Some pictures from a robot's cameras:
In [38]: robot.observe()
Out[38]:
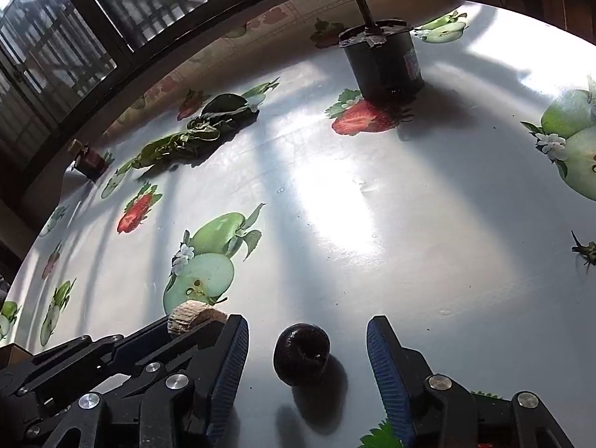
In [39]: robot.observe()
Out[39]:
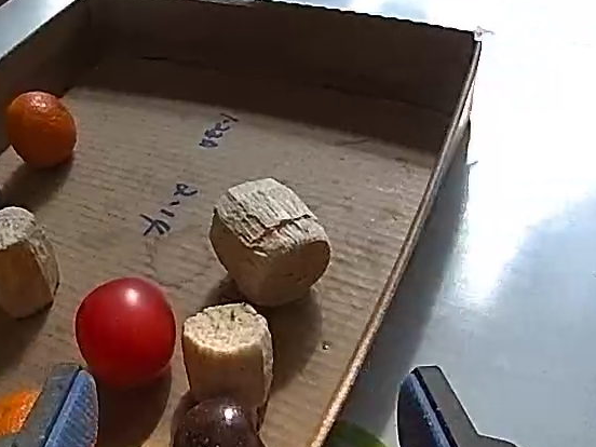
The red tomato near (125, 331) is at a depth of 18.0 cm.
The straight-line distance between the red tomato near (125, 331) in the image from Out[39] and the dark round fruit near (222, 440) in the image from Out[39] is 4.3 cm.
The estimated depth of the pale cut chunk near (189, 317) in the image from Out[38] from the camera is 15.0 cm.
